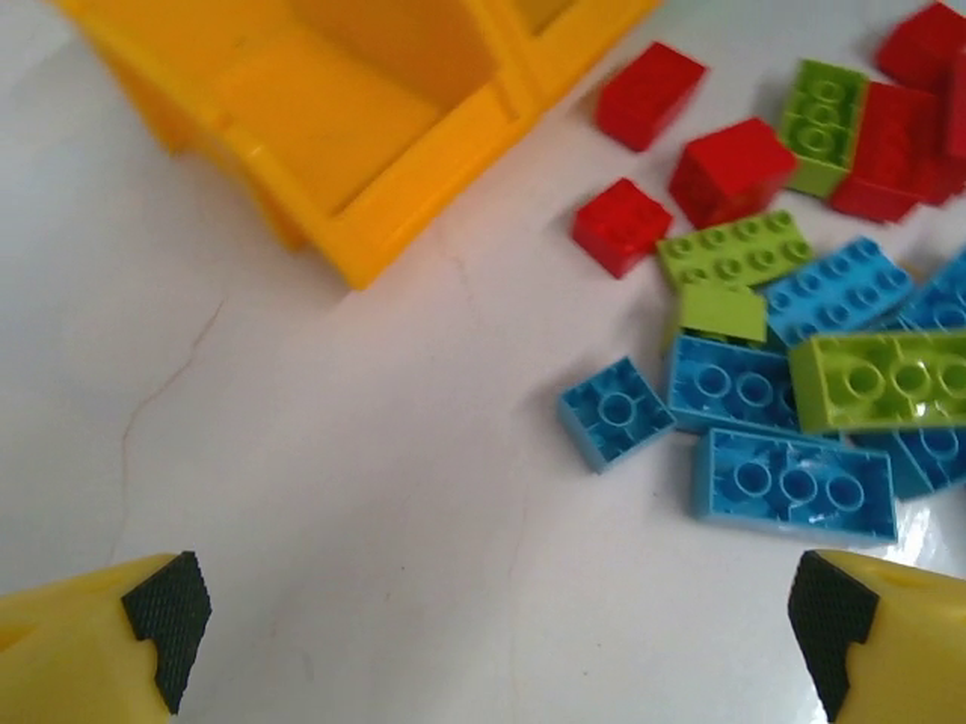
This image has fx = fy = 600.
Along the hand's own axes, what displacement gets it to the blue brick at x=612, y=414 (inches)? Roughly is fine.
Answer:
2 to the right / 2 down / 5 forward
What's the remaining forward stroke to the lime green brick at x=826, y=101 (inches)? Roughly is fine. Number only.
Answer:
9
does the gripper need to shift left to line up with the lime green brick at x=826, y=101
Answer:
No
